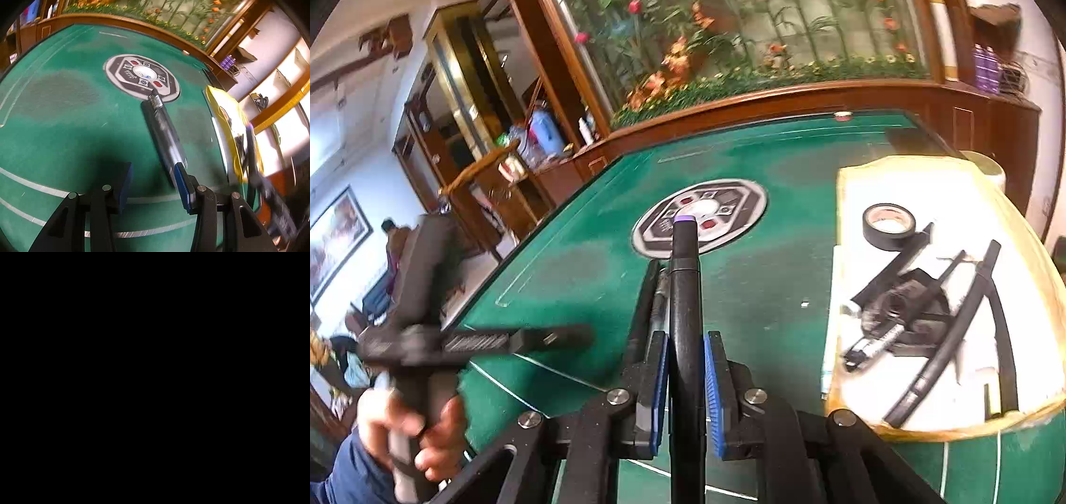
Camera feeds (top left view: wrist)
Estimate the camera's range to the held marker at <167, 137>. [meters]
0.180 m
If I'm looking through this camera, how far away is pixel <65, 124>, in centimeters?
13.1 cm
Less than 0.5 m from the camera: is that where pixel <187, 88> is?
Yes
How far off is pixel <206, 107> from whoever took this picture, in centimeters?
31.1 cm
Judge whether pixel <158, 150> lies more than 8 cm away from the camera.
Yes
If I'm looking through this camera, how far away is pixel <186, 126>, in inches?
9.0 in
